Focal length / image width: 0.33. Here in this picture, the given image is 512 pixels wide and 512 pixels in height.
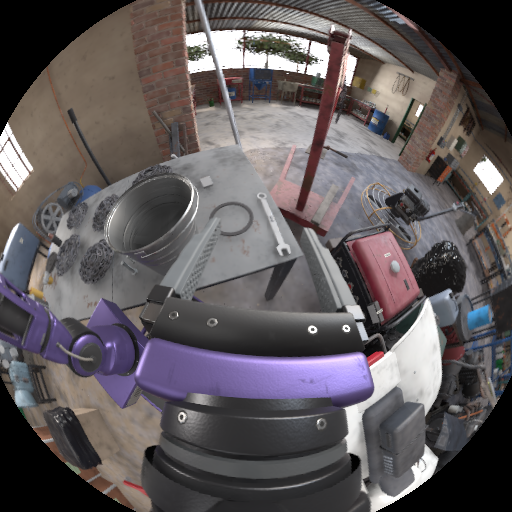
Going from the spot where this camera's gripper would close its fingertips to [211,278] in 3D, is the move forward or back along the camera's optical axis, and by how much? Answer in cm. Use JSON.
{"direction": "forward", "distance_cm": 38.9}

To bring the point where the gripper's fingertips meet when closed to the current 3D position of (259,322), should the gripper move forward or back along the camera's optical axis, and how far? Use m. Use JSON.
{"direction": "back", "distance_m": 0.108}

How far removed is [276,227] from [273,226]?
0.48 inches

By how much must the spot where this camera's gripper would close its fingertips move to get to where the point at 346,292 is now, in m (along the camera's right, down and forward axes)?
(0.048, 0.047, -0.077)

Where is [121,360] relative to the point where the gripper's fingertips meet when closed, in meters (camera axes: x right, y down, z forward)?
(-0.322, 0.271, 0.091)

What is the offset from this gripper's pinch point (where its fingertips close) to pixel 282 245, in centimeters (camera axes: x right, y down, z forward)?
(9.0, -1.2, 44.5)

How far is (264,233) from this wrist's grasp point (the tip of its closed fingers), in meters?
0.483

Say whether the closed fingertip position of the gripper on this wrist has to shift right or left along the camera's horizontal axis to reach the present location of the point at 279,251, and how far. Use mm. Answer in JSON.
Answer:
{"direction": "right", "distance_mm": 78}

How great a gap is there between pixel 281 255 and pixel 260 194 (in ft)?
1.034

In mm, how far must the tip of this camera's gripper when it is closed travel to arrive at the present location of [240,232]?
477

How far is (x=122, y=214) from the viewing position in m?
0.407

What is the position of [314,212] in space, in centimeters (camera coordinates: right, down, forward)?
(55.0, -40.9, 150.3)

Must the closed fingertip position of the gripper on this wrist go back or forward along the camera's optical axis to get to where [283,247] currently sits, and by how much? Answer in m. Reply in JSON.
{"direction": "forward", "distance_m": 0.442}

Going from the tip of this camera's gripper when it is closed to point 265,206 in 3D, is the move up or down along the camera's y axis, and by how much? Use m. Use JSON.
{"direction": "up", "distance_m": 0.183}

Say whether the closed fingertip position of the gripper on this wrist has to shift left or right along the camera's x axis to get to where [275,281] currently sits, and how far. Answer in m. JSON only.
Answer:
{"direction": "right", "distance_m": 0.094}

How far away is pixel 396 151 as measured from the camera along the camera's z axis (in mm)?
3306

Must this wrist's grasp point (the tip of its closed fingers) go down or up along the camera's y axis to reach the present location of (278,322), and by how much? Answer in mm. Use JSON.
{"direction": "down", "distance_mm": 50}

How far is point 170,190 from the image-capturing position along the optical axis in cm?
47.5

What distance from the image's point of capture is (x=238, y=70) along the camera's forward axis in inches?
122.95
